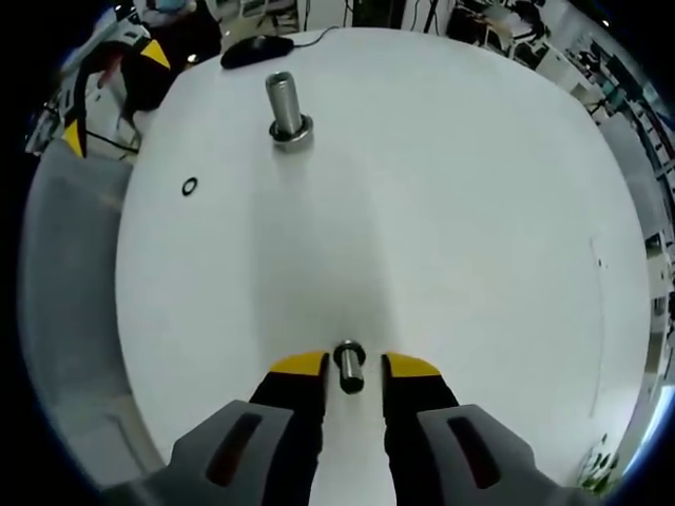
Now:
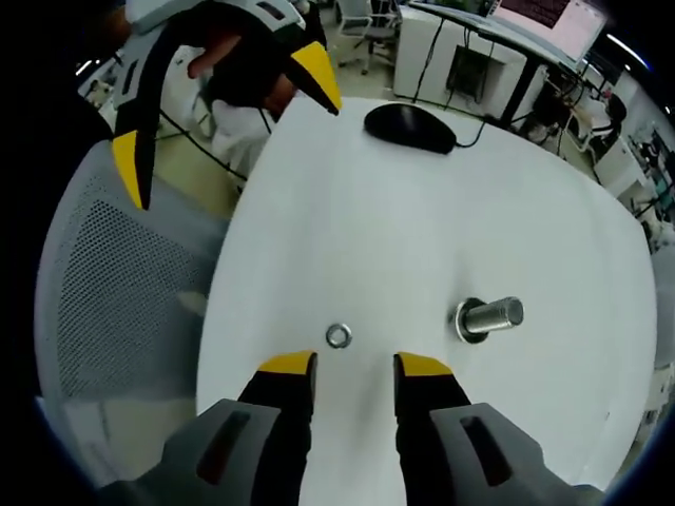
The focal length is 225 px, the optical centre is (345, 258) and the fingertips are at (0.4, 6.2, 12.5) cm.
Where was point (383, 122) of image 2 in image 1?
[236, 55]
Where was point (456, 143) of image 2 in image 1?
[294, 46]
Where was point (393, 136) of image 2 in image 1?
[243, 61]
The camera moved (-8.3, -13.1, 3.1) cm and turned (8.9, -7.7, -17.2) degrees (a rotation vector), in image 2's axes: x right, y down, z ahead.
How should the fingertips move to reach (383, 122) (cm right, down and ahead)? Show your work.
Same point in image 1: (236, 55)
Lens distortion: too large to triangulate
Depth by eye ≈ 21.6 cm
Right of the camera ≈ 4.2 cm
Down from the camera ≈ -15.2 cm
From the fingertips = (right, down, depth) - fingertips = (4.2, -15.2, 21.6) - (0.4, 6.2, 12.5) = (3.8, -21.4, 9.1) cm
Between the fingers? no
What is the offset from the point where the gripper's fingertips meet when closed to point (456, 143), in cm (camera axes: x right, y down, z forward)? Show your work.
Same point in image 1: (294, 46)
Lens distortion: too large to triangulate
Depth by eye ≈ 22.6 cm
Right of the camera ≈ 13.6 cm
Down from the camera ≈ -14.1 cm
From the fingertips = (right, down, depth) - fingertips = (13.6, -14.1, 22.6) - (0.4, 6.2, 12.5) = (13.2, -20.3, 10.1) cm
Between the fingers? no
